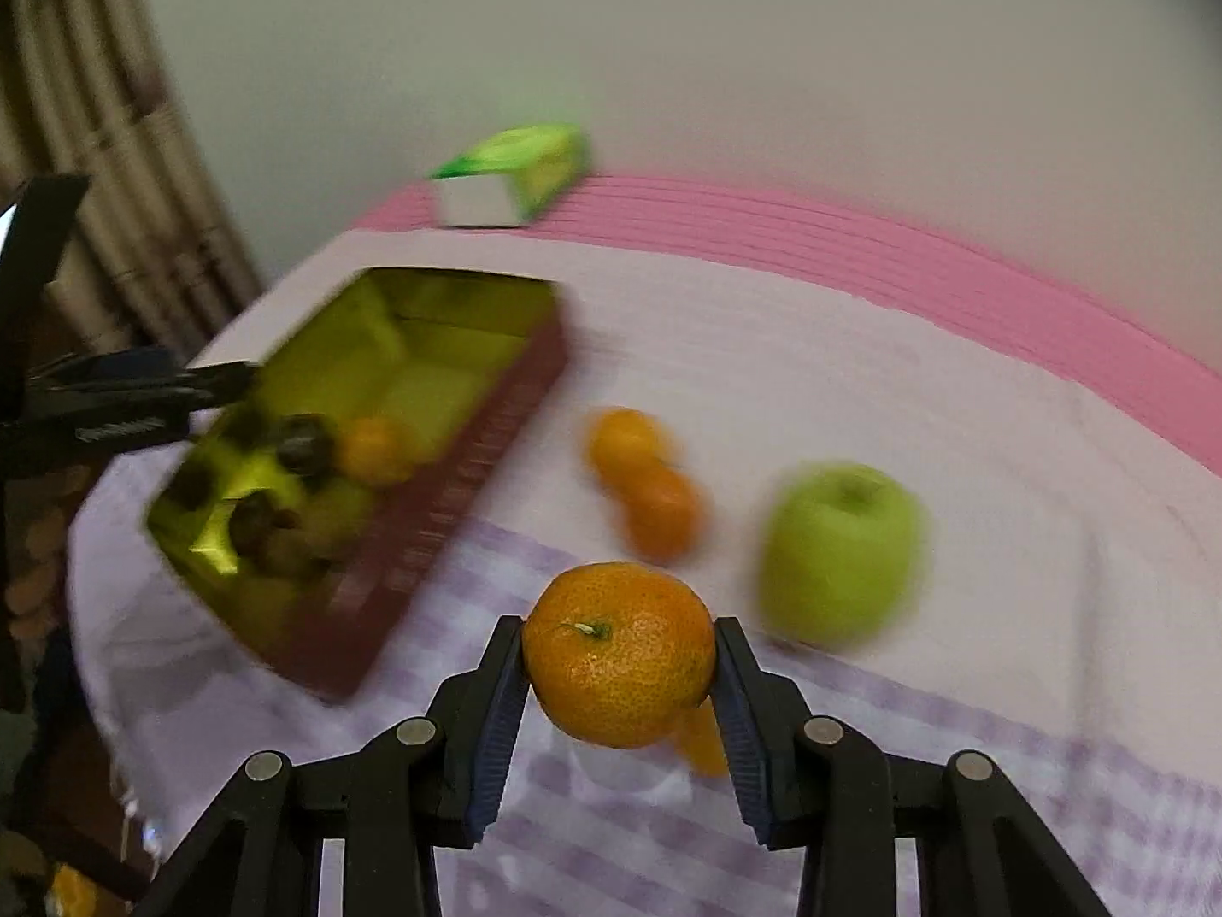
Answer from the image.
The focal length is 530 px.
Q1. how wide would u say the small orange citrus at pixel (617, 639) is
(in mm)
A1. 40 millimetres

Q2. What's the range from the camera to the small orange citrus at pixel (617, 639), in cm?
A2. 10.0 centimetres

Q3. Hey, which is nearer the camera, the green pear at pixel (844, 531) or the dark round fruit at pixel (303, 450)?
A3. the green pear

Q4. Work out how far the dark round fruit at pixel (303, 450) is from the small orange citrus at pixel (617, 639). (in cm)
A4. 24.4 centimetres

